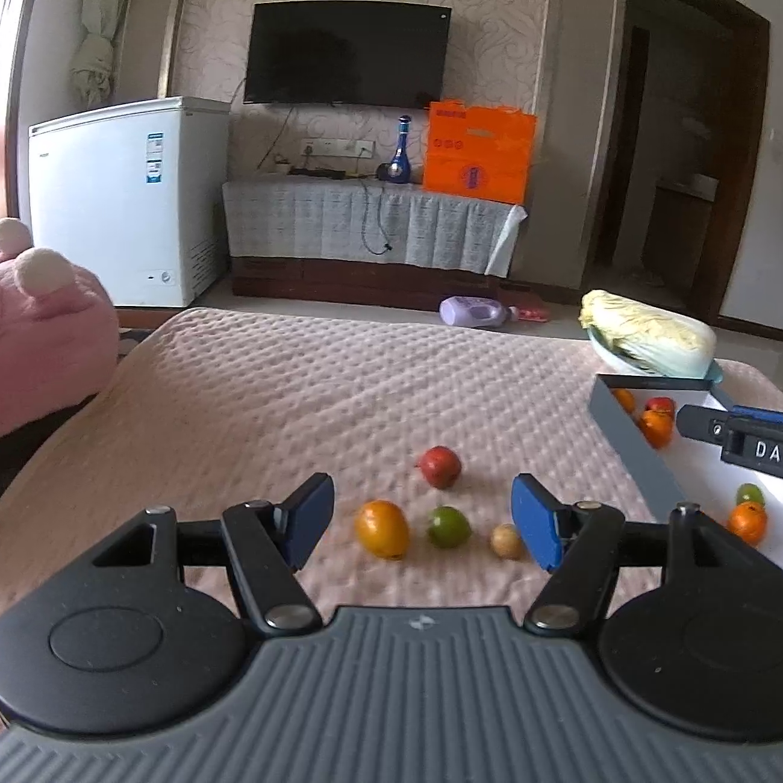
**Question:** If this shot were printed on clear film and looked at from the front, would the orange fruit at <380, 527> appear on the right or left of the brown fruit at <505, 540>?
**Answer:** Left

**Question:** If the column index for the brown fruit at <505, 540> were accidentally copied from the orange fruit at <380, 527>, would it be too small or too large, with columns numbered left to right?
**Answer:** Too small

